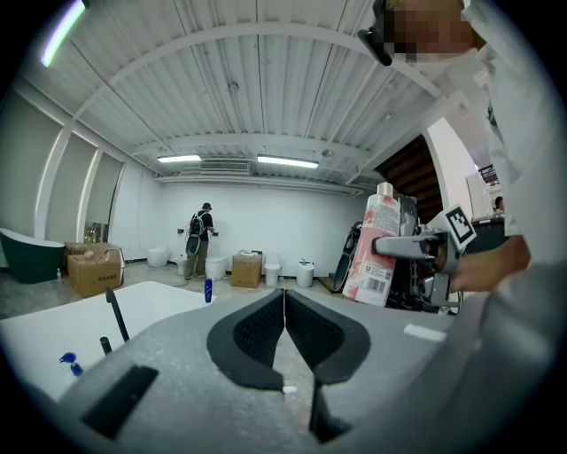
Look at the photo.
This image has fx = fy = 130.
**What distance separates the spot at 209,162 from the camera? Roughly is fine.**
284 cm

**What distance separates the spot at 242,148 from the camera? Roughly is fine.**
260 cm

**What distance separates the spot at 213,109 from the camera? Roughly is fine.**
153 cm

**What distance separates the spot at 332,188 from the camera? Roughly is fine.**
342 cm

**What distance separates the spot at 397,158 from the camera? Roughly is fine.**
208 cm

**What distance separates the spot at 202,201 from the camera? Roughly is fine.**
359 cm

